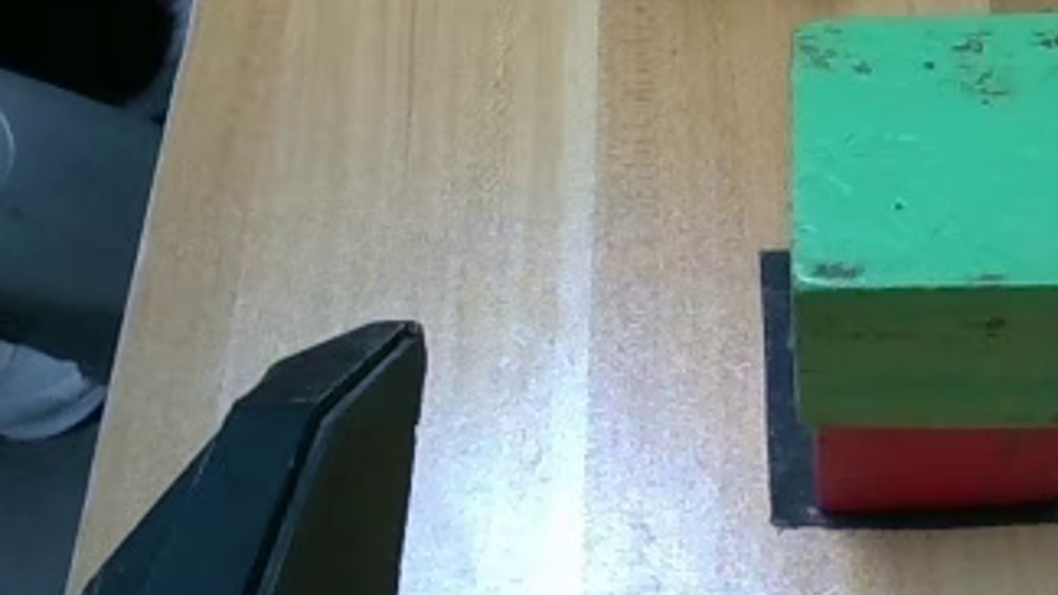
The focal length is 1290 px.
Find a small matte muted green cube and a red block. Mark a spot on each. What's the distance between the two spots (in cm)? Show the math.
Small matte muted green cube: pixel (968, 220), depth ≈ 15.1 cm
Red block: pixel (873, 465), depth ≈ 19.7 cm
Offset across the image ≈ 3.4 cm
Depth offset = 19.7 - 15.1 = 4.6 cm
Total distance = sqrt(offset across the image^2 + depth offset^2) = sqrt(3.4^2 + 4.6^2) = 5.7 cm
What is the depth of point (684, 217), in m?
0.246
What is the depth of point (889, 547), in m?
0.211
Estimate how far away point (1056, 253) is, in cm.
14.8
